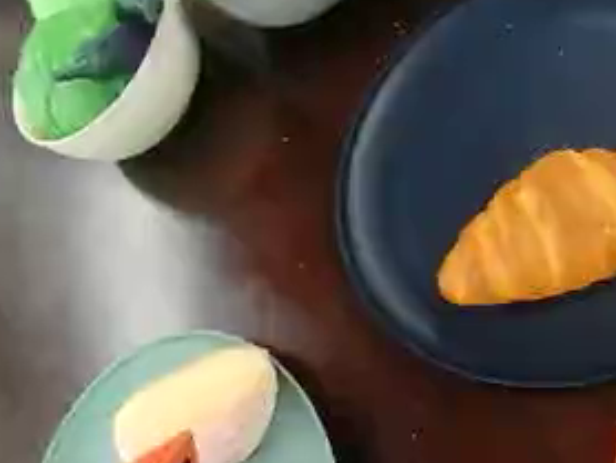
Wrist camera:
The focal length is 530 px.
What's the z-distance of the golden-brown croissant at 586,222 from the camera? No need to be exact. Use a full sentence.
From the lens, the golden-brown croissant at 586,222 is about 227 millimeters away.
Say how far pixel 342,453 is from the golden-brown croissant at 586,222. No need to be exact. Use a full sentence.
The actual distance between pixel 342,453 and the golden-brown croissant at 586,222 is close to 181 millimeters.
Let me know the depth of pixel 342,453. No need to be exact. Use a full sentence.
Along the camera's viewing axis, pixel 342,453 is 289 millimeters out.
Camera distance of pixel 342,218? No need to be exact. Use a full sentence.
The distance from the camera to pixel 342,218 is 339 millimeters.
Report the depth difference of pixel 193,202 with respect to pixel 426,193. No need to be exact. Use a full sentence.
Along the optical axis, pixel 193,202 lies beyond pixel 426,193 by 120 millimeters.
